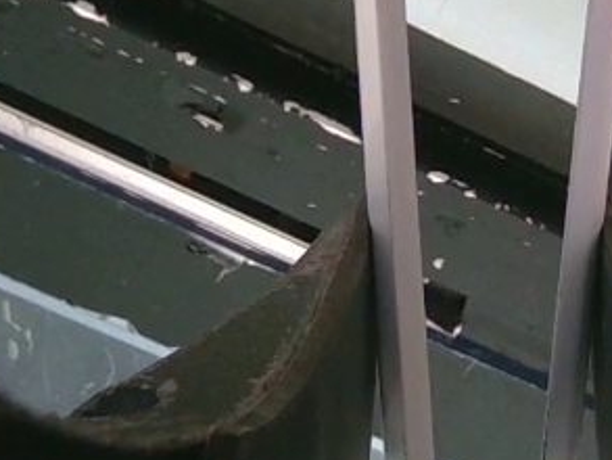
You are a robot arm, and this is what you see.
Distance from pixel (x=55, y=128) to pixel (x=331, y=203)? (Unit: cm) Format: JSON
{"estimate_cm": 9.0}
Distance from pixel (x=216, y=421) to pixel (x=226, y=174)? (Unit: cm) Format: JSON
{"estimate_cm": 22.2}
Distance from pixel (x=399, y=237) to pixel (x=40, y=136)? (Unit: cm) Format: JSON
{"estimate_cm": 19.8}
